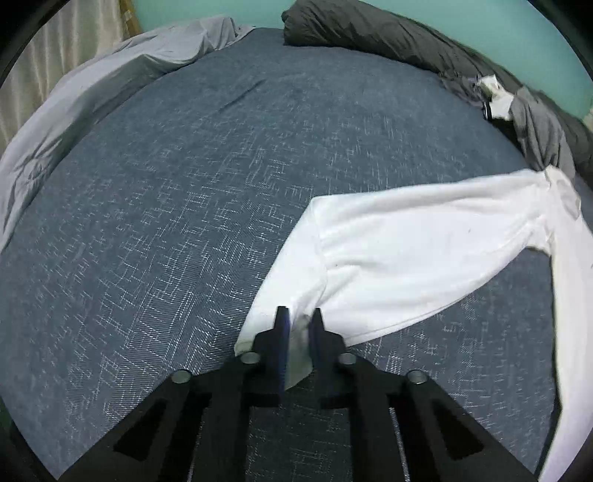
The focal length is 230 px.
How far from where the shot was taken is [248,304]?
0.13 metres

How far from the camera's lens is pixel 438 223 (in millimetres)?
165

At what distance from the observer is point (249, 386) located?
0.07 metres

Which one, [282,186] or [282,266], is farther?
[282,186]

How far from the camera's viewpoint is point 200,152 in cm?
19.8

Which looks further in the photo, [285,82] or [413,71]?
[413,71]

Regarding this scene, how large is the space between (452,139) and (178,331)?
399mm

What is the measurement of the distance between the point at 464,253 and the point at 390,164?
0.11 metres

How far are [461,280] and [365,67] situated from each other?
21.17 inches

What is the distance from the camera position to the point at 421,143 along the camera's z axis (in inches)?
9.26

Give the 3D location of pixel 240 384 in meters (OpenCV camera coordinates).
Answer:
(-0.019, 0.043, 0.063)

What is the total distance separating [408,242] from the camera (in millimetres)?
153

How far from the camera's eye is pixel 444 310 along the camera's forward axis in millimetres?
134

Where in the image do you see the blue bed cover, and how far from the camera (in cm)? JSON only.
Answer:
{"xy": [167, 204], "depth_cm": 16.3}

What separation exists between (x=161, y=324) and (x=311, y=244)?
0.360ft

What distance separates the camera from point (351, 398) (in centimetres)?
6.2

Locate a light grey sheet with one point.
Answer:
[111,74]

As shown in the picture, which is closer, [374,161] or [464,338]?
[464,338]

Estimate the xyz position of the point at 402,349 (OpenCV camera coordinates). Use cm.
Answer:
(6.5, 6.1, 12.1)
